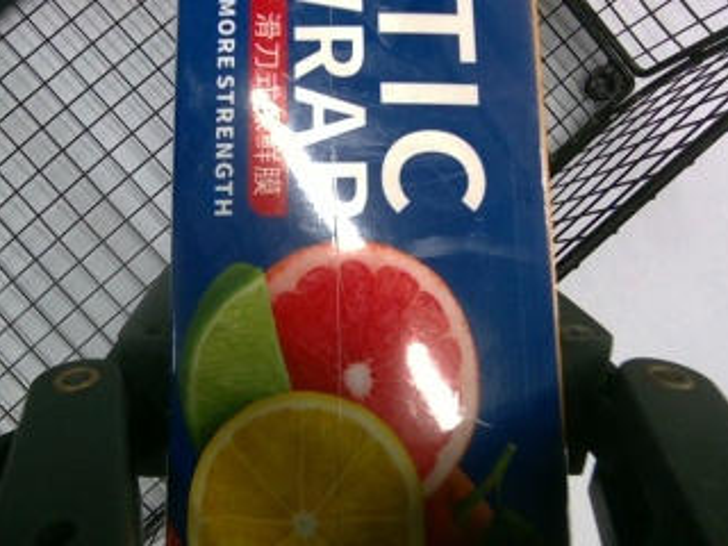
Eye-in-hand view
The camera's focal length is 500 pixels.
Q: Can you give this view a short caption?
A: Gripper holding a blue plastic wrap box
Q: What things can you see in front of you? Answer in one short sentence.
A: I can see a blue plastic wrap box with fruit pictures on it, held between my dark gripper fingers, with black wire mesh on a white surface behind it.
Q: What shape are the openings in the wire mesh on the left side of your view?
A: Small squares
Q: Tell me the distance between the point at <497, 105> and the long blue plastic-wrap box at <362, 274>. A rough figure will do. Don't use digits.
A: three centimetres
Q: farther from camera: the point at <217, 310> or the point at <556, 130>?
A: the point at <556, 130>
